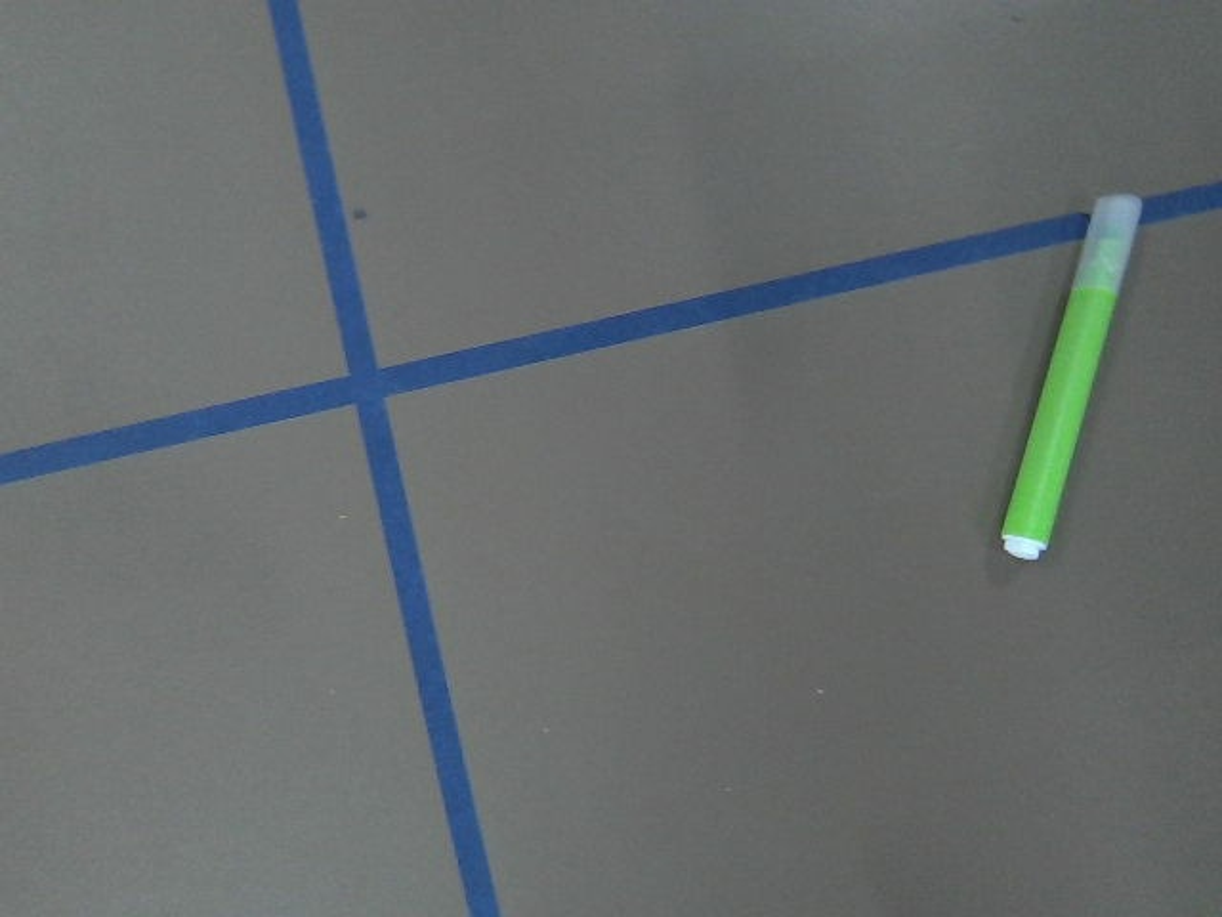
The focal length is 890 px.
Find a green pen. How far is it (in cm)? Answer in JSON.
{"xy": [1117, 211], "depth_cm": 31.8}
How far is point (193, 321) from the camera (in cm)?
30.6
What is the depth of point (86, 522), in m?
0.30
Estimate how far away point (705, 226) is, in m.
0.32
